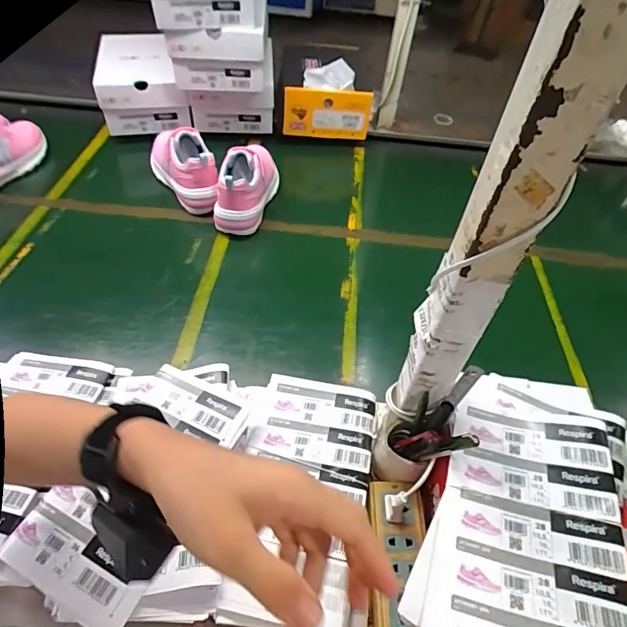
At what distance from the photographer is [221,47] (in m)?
0.820

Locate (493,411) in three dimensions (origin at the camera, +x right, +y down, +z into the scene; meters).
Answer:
(0.185, 0.101, 0.438)

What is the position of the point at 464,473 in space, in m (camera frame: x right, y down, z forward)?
(0.139, 0.148, 0.393)

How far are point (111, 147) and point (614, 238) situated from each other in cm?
144.0

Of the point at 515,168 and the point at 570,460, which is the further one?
the point at 570,460

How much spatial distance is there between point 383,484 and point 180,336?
1.163ft

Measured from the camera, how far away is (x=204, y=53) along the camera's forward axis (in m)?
0.859

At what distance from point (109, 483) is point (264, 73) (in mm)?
858

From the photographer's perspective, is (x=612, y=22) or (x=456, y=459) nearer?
(x=612, y=22)

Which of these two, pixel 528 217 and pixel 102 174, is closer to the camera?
pixel 528 217

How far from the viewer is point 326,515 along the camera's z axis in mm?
221

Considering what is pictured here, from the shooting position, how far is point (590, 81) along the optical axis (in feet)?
0.688

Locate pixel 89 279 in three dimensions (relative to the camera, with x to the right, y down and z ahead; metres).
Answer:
(-0.390, -0.059, 0.742)

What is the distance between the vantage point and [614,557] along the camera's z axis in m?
0.331

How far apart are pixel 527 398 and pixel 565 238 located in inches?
44.18

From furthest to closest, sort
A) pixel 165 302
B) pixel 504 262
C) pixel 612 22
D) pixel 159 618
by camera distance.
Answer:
pixel 165 302 → pixel 159 618 → pixel 504 262 → pixel 612 22

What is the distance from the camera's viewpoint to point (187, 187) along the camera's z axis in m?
0.802

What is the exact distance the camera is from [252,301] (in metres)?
0.692

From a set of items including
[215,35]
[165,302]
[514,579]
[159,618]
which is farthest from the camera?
[215,35]

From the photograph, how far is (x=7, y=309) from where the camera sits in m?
0.662

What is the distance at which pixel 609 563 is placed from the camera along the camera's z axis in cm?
32.9

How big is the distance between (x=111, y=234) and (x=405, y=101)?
2.456 ft

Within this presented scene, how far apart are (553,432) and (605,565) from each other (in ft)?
0.379
